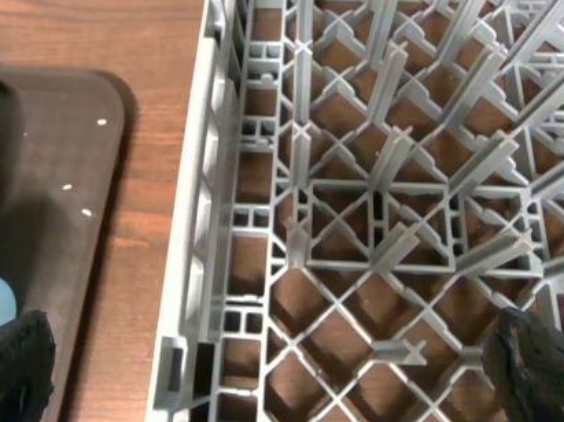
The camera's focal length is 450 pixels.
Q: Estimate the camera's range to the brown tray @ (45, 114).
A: 0.349 meters
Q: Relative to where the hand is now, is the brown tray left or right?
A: Left
